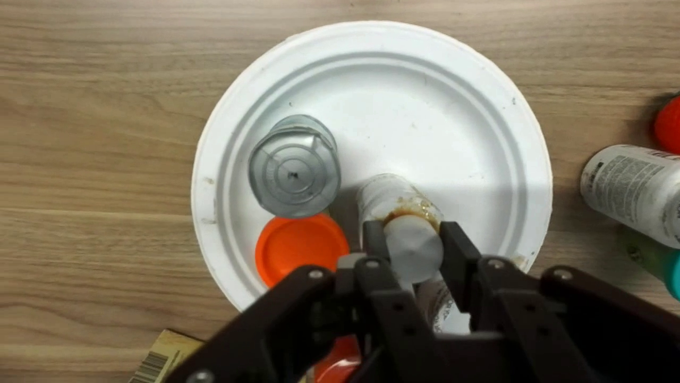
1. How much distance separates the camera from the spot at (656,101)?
Approximately 243 millimeters.
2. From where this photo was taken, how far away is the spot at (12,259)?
Roughly 264 millimeters from the viewpoint.
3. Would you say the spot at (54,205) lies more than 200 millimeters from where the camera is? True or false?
true
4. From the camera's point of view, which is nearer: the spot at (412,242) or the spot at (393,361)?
It looks like the spot at (393,361) is nearer.
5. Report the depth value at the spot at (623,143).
About 250 millimeters.
